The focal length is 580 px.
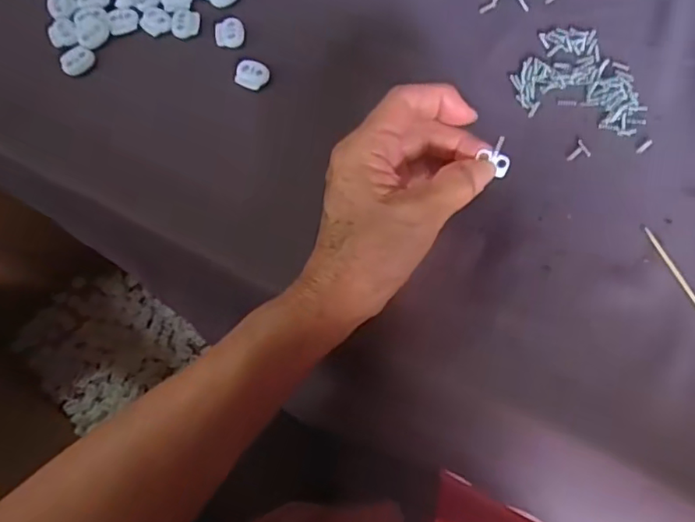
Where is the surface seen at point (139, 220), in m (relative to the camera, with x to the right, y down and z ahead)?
(-0.144, -0.028, 0.414)

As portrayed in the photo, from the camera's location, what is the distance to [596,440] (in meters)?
0.300

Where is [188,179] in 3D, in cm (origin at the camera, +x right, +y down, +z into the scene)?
(-11.8, -6.1, 44.0)

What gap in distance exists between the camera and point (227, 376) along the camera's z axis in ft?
0.937

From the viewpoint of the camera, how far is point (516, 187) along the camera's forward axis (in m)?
0.348

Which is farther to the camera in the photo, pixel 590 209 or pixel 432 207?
pixel 590 209

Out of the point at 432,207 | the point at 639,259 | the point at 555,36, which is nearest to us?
the point at 432,207

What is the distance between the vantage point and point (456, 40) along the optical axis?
39.4 centimetres

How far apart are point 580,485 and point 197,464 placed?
0.680 feet

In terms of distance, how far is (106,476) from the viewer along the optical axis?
0.279 m

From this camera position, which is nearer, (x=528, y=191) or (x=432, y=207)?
(x=432, y=207)

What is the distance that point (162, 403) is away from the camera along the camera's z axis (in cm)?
28.8

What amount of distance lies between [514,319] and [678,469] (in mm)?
113

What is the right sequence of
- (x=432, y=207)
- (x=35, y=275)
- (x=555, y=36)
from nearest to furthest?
(x=432, y=207) < (x=555, y=36) < (x=35, y=275)

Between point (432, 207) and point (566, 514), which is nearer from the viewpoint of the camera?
point (432, 207)

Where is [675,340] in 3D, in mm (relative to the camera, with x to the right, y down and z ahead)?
(181, 43, 305)

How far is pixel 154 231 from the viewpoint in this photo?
42.2 centimetres

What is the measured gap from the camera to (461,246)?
338mm

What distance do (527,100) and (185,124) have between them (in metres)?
0.247

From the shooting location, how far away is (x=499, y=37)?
390 millimetres

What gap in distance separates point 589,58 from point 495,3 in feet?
0.253

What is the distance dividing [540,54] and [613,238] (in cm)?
13.8

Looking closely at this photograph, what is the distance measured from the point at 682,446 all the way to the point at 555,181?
0.163 metres
